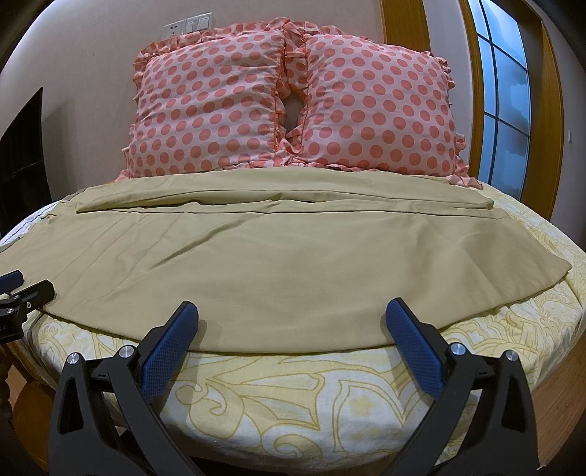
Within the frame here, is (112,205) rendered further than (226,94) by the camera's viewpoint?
No

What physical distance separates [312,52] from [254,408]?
1.923 feet

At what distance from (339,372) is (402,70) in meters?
0.564

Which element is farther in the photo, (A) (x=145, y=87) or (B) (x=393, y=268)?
(A) (x=145, y=87)

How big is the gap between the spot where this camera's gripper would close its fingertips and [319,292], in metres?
0.016

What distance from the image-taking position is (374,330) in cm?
10.7

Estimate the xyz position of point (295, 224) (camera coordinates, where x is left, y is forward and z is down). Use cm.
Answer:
(-0.3, 19.8, -1.2)

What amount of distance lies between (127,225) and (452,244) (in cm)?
33.5

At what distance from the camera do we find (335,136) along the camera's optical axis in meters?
0.407

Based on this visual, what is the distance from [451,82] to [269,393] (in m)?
0.711

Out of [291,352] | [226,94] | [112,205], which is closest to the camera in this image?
[291,352]

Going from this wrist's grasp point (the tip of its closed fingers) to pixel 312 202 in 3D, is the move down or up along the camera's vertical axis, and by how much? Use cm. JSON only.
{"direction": "up", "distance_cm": 7.7}

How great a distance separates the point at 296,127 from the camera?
45.7 cm

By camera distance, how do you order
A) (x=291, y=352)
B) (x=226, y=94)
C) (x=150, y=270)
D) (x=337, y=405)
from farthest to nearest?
1. (x=226, y=94)
2. (x=150, y=270)
3. (x=291, y=352)
4. (x=337, y=405)

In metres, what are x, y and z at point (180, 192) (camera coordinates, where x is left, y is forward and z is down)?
(0.139, 0.250, -0.056)

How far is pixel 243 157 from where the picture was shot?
1.451ft

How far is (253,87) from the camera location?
405 millimetres

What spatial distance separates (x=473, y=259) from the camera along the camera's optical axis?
0.150 metres

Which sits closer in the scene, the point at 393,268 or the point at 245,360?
the point at 245,360

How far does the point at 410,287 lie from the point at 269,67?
0.513m

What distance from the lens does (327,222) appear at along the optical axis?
20.1 centimetres

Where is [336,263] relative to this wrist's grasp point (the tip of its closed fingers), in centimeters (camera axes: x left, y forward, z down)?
(-3.0, 2.5, -1.9)

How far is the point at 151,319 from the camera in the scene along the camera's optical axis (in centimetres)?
10.8

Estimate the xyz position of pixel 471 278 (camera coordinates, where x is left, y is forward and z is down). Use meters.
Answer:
(-0.140, 0.132, 0.032)

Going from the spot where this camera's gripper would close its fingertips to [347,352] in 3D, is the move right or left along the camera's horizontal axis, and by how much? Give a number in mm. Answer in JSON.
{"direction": "right", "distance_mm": 26}

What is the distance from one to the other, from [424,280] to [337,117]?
38.1cm

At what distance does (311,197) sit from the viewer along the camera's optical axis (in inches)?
9.69
